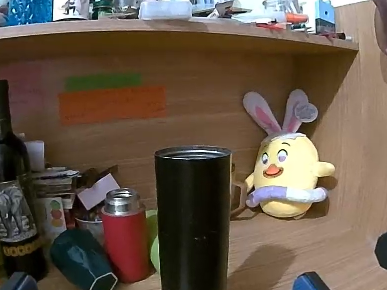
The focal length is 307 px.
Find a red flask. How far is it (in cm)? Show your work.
Pixel: (124, 234)
Edges: (104, 237), (147, 233)
Span in pixels = sqrt((147 - 104)^2 + (237 - 233)^2) = 43 px
Physical span: about 6.0 cm
Depth = focal length * physical span / span in pixels = 307 * 6.0 / 43 = 42.8 cm
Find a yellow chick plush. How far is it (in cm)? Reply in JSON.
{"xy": [289, 177], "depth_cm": 56.7}
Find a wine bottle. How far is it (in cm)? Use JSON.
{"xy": [11, 184], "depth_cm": 37.1}
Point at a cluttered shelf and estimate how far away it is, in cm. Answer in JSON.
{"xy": [116, 29], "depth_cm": 33.9}
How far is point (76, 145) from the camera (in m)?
0.576
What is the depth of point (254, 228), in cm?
58.8
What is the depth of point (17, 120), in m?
0.528
